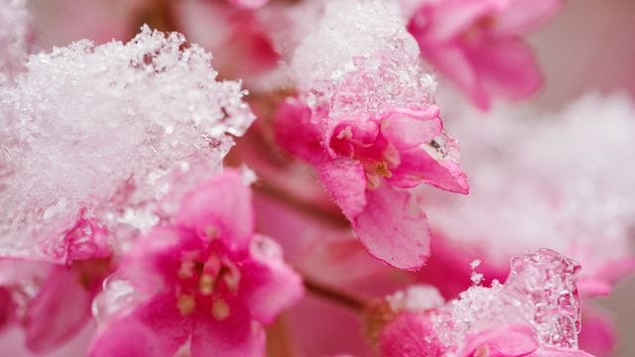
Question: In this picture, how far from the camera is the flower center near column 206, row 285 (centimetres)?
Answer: 10.9 centimetres

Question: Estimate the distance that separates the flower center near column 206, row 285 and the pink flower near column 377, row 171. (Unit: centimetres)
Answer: 1.3 centimetres

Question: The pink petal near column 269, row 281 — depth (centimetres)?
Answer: 10.7 centimetres

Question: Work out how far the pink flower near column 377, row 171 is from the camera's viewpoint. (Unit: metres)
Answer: 0.111 metres

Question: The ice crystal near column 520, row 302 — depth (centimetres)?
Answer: 10.9 centimetres

